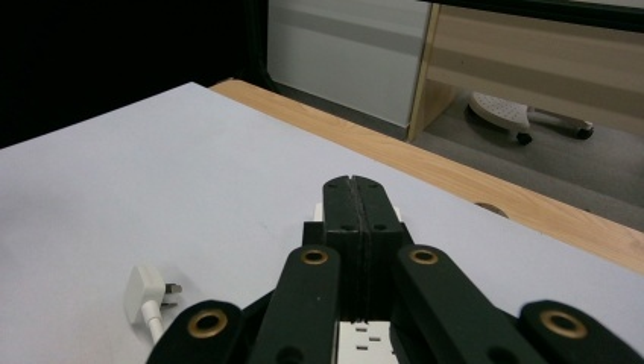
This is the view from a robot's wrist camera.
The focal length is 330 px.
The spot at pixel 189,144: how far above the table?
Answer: 0.000m
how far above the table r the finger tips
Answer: 0.174m
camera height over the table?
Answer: 0.249m
